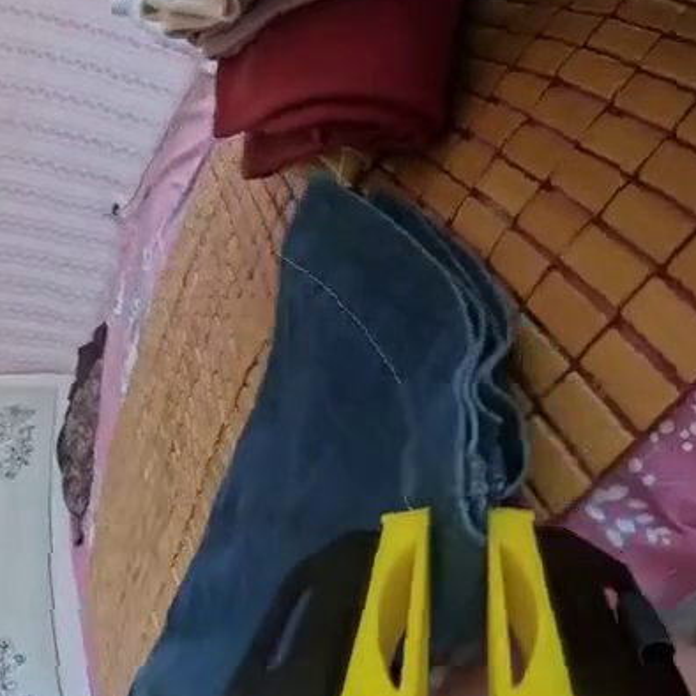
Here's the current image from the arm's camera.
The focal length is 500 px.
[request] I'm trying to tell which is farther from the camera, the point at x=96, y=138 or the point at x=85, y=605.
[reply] The point at x=96, y=138
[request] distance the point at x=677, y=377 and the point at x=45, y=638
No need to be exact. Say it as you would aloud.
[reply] One hundred ninety-one centimetres
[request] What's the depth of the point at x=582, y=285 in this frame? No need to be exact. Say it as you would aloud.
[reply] Twenty centimetres
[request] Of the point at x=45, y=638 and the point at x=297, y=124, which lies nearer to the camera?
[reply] The point at x=297, y=124
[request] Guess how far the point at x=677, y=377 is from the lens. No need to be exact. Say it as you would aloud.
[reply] Fifteen centimetres
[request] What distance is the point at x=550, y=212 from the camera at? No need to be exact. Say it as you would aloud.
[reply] Twenty-two centimetres
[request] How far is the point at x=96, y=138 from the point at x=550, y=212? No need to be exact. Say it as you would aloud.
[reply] Two hundred nine centimetres
